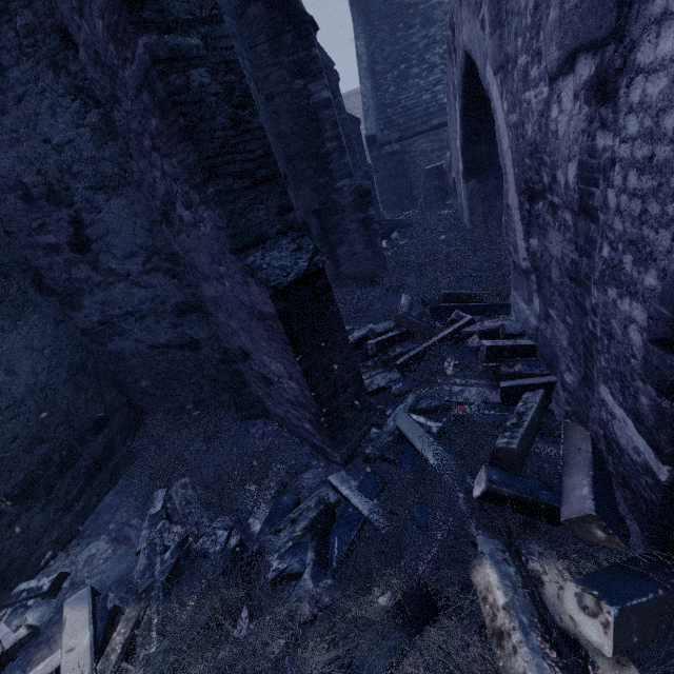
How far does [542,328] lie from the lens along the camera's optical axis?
360 centimetres

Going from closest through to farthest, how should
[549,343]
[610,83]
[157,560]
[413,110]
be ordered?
[610,83], [157,560], [549,343], [413,110]

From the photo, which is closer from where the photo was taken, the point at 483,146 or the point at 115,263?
the point at 115,263

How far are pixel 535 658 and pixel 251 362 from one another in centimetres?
324

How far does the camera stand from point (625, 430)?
2061 mm

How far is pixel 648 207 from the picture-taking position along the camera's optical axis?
4.86 feet

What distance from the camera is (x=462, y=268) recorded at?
696 cm

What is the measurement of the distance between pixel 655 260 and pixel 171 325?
176 inches

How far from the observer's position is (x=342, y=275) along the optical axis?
8.09 metres

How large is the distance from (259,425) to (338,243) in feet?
15.3

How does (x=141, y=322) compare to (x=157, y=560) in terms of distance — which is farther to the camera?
(x=141, y=322)

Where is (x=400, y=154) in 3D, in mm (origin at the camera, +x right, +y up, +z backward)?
(2576, 7387, -13625)

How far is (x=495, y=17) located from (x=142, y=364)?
18.2 ft

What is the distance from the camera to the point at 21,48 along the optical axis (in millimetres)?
2969

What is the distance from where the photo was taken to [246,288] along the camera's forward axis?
2916 millimetres

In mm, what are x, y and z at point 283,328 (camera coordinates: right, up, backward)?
(-449, 76, -2844)

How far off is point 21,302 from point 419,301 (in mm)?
5811

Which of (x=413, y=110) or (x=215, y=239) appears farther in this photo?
(x=413, y=110)

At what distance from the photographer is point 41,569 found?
11.5 feet

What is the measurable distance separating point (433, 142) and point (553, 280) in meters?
13.0

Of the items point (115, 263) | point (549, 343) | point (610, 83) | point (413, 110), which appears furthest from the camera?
point (413, 110)

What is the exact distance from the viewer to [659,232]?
4.72 ft

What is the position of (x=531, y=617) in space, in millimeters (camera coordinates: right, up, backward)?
(1056, -1525, -1831)
